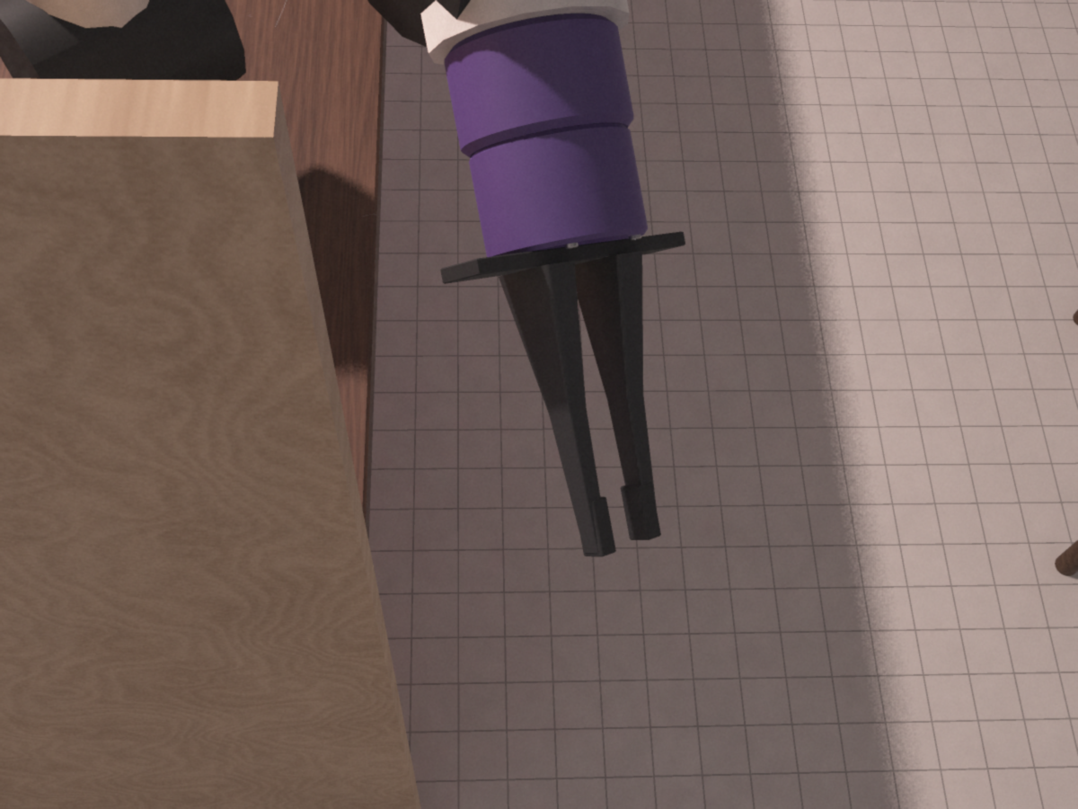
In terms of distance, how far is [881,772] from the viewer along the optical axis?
1417 millimetres

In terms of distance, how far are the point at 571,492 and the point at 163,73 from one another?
38.9 centimetres

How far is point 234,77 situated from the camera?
749mm

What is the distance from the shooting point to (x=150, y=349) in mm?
429

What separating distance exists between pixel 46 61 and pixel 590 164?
368 millimetres

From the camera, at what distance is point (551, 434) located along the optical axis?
1602 millimetres

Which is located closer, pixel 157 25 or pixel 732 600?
pixel 157 25

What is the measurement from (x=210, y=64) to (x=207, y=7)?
0.108 ft

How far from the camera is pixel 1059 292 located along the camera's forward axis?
174.7cm

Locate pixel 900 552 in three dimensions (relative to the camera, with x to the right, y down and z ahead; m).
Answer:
(0.453, 0.185, 1.548)

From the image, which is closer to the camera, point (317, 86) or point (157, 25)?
point (157, 25)

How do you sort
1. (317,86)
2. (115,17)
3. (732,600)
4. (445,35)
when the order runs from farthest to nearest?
(732,600) > (317,86) > (115,17) > (445,35)

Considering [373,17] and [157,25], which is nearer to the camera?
[157,25]

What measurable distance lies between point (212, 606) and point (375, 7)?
0.333 meters

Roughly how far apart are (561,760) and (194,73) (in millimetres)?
939

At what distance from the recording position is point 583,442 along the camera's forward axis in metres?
0.477

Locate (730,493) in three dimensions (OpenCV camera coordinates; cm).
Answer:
(24.5, 11.3, 157.5)

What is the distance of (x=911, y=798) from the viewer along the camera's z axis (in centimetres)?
140.5

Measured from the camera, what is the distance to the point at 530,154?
45.5 cm

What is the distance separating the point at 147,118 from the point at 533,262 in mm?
165

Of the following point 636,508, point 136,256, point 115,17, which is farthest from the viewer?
point 115,17

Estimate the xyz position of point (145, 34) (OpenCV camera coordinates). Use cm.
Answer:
(-22.0, -20.7, 69.0)

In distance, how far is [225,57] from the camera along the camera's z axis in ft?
2.381
